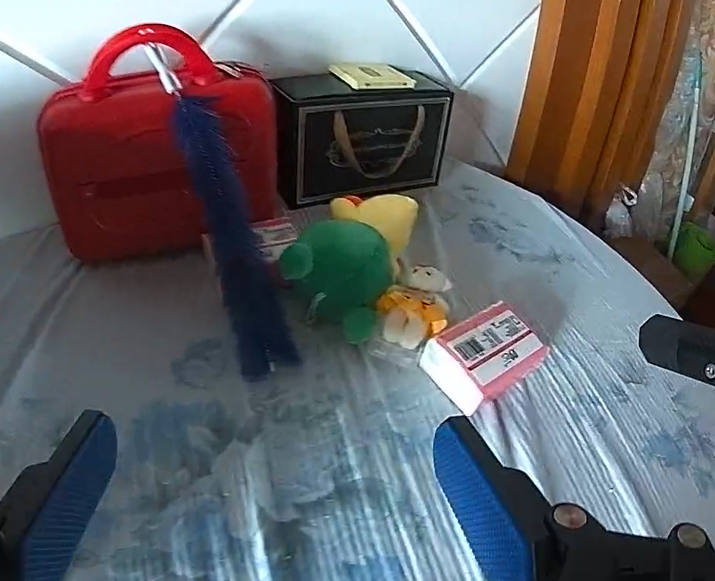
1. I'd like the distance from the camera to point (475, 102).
Point (475, 102) sits about 89.5 cm away.
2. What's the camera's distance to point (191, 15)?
Approximately 55.5 cm.
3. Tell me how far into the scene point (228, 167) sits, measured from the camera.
Its depth is about 48.0 cm.
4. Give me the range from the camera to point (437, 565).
I'd say 36.2 cm.
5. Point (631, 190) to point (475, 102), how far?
Looks like 54.2 cm.
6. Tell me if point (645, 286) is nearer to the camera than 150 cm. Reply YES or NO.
YES
